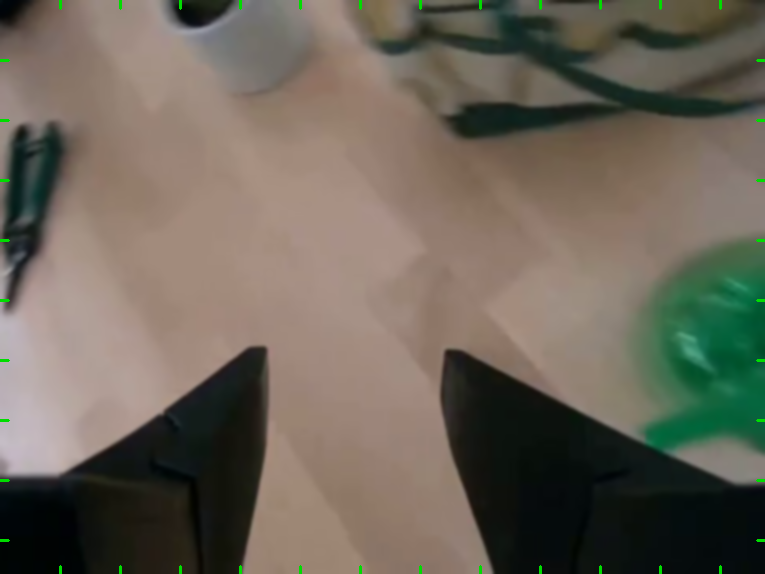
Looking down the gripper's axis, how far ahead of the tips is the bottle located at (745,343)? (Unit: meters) 0.112
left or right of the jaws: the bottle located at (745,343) right
